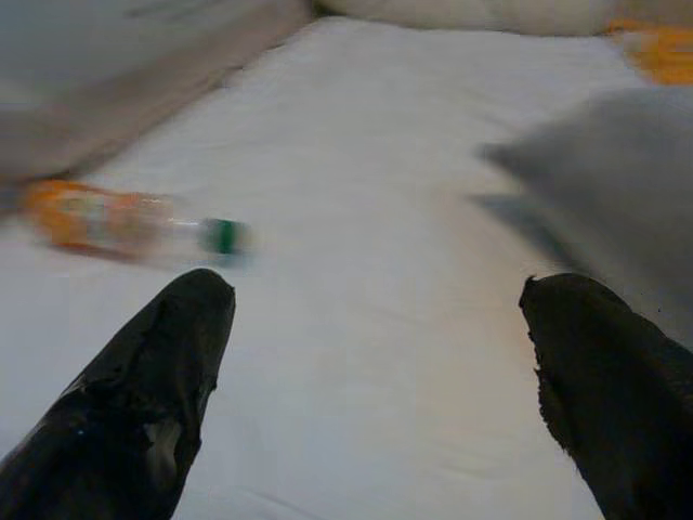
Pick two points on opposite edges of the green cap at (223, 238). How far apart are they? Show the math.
Physical size ≈ 2.8 cm
Endpoints: (221, 252), (226, 220)
Size in pixels = √((226 - 221)² + (252 - 220)²) = 32 px
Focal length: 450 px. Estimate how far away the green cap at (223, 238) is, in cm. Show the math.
Depth = focal length · physical size / size in pixels = 450 · 2.8 / 32 = 39.4 cm
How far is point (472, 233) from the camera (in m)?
0.44
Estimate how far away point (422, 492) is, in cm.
25.7
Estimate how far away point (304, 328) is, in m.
0.34
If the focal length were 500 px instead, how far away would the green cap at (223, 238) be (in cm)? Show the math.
Depth = focal length · physical size / size in pixels = 500 · 2.8 / 32 = 43.8 cm
